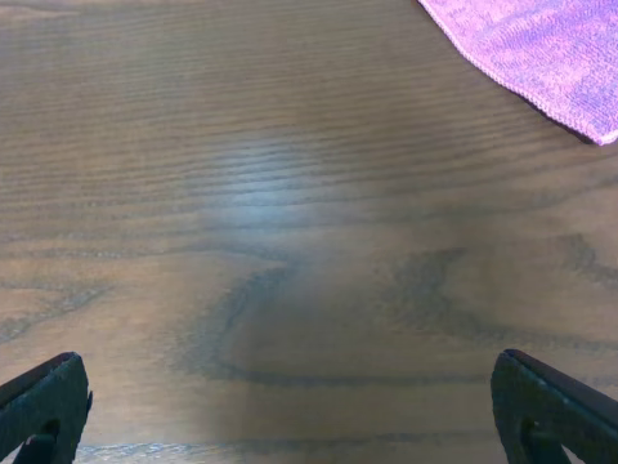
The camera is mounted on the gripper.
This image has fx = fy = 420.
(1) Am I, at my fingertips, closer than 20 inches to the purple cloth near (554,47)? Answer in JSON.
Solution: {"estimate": true}
